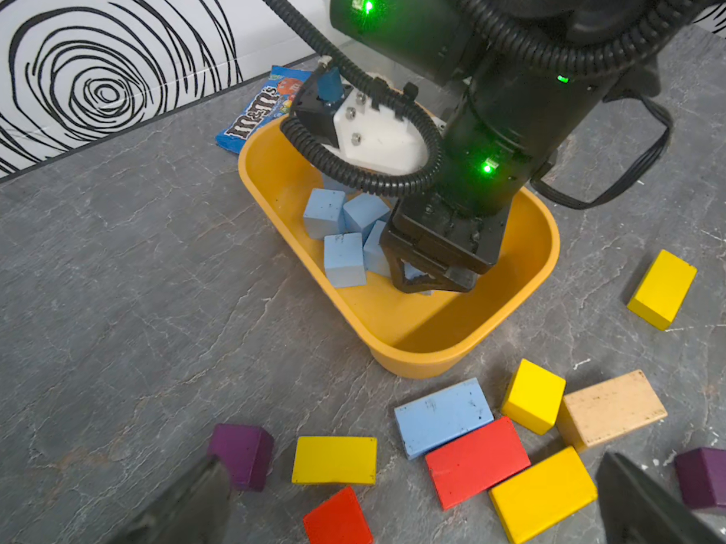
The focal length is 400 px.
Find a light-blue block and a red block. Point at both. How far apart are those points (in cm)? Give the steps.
Light-blue block: pixel (452, 410), depth: about 26.1 cm
Red block: pixel (483, 458), depth: about 24.6 cm
Offset across the image: about 2.8 cm
Depth offset = 26.1 - 24.6 = 1.5 cm
Distance = sqrt(offset across the image^2 + depth offset^2) = sqrt(2.8^2 + 1.5^2) = 3.2 cm
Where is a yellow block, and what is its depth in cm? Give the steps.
Location: (550, 490)
Edges: (500, 519), (587, 471)
Apparent span = sqrt((587 - 500)^2 + (519 - 471)^2) = 99 px
Actual span: about 6.0 cm
Depth = focal length * actual span / apparent span = 400 * 6.0 / 99 = 24.2 cm
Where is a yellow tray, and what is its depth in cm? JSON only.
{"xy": [421, 332], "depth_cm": 30.2}
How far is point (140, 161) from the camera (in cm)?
40.2
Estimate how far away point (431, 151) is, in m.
0.194
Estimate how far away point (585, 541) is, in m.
0.235
